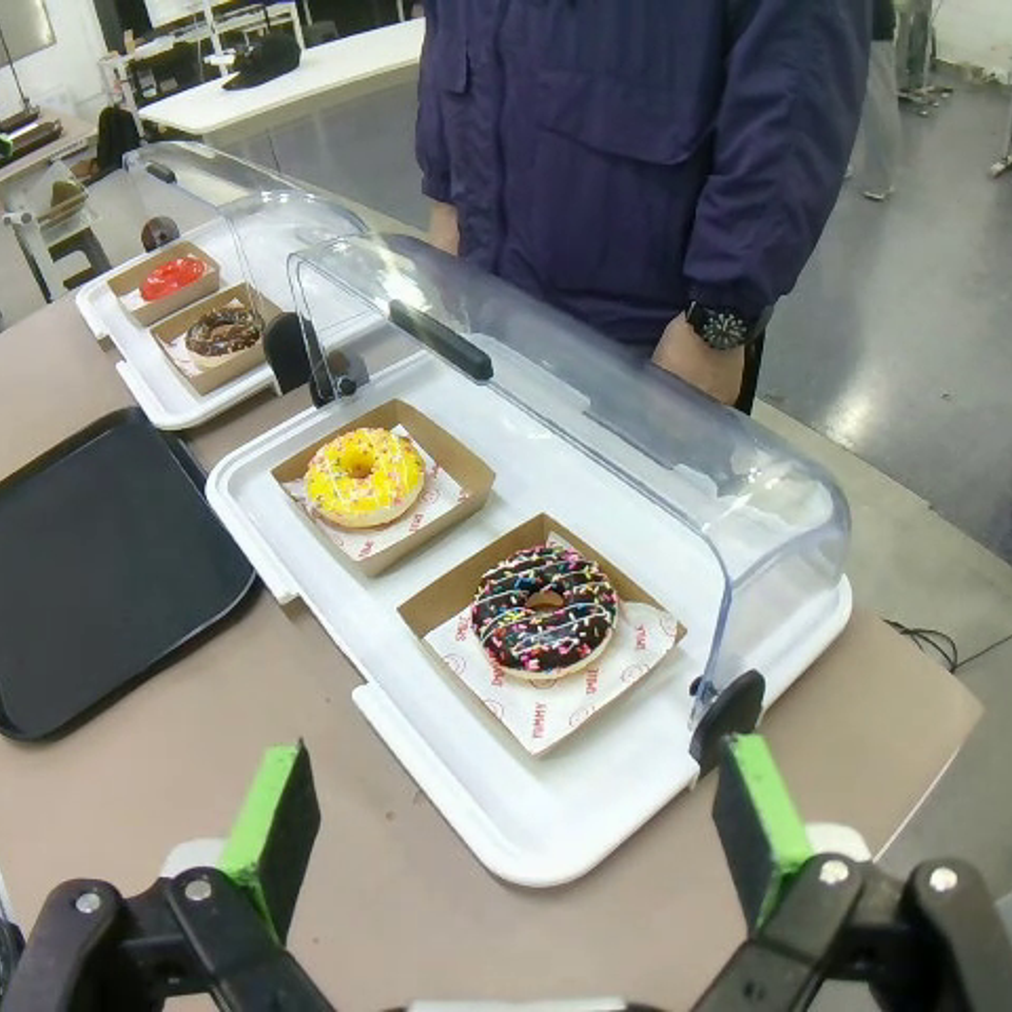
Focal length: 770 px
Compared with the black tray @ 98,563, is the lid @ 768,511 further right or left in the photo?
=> Right.
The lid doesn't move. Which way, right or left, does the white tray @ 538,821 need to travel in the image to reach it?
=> Right.
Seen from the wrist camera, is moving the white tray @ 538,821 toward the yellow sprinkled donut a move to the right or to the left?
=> Left.
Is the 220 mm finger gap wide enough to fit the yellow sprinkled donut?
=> Yes.
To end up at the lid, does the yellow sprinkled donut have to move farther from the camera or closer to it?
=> Closer.
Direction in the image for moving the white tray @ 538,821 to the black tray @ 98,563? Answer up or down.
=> Up.
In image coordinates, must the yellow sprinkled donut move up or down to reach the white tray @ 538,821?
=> Down.
